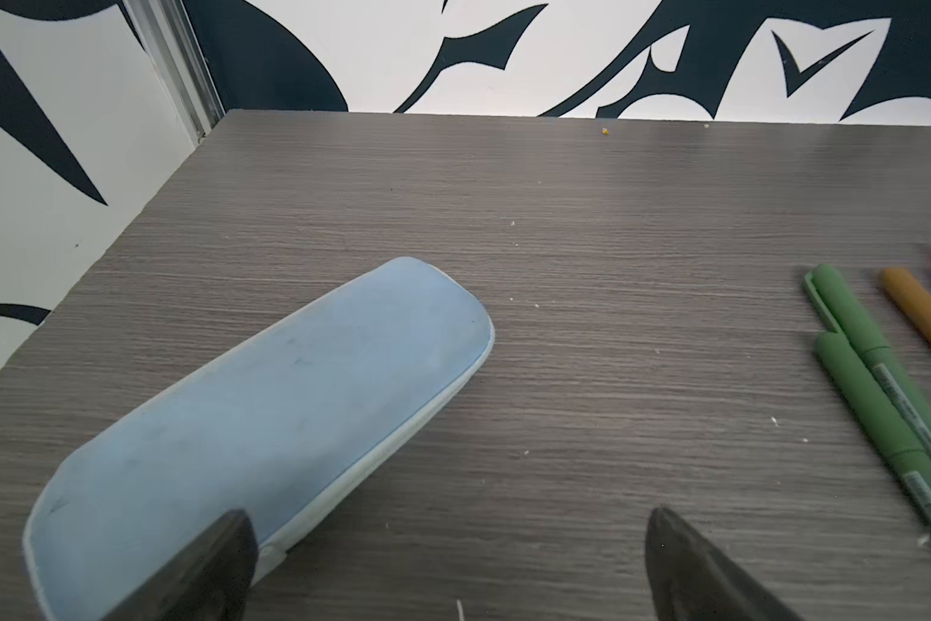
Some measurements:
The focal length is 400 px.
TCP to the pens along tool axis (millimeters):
82
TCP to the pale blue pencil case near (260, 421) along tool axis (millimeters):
51
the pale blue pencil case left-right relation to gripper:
left
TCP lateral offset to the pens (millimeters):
212 right
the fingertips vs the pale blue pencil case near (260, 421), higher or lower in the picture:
lower
